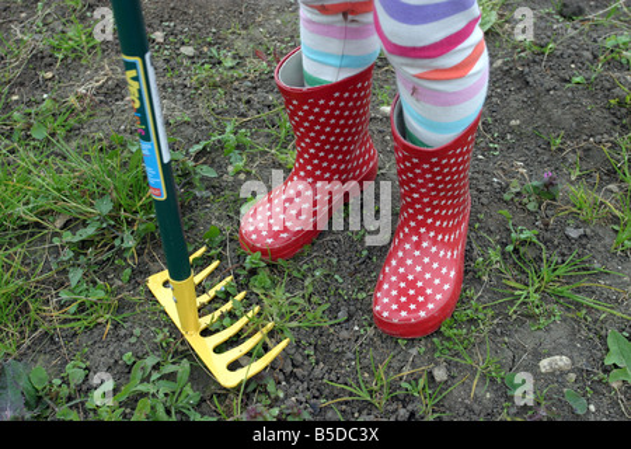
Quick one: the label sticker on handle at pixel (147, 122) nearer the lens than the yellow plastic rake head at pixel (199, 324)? yes
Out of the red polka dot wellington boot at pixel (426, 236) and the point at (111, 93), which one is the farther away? the point at (111, 93)
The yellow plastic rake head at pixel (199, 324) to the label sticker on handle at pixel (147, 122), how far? about 0.21 metres
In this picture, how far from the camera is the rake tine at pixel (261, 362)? about 0.79 metres
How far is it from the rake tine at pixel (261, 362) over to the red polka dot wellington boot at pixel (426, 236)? about 0.19 metres
